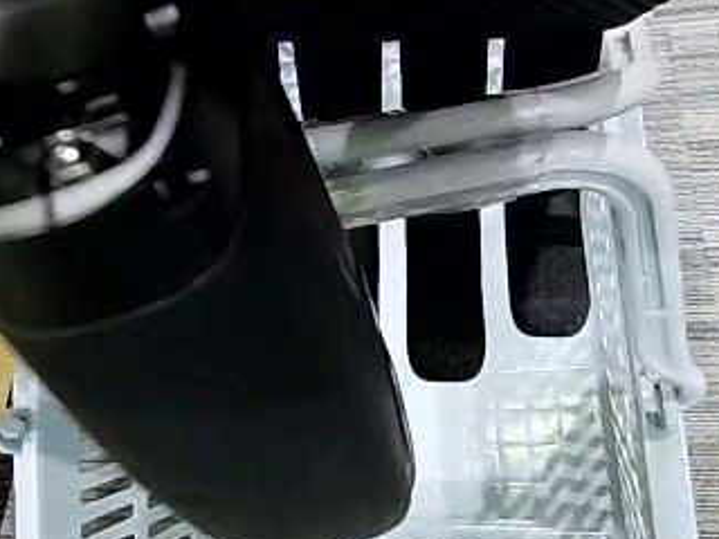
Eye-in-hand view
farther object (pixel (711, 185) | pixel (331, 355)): pixel (711, 185)
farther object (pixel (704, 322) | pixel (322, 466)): pixel (704, 322)
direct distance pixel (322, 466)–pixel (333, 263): 1 inch
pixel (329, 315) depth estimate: 3 inches
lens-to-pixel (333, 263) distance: 3 inches
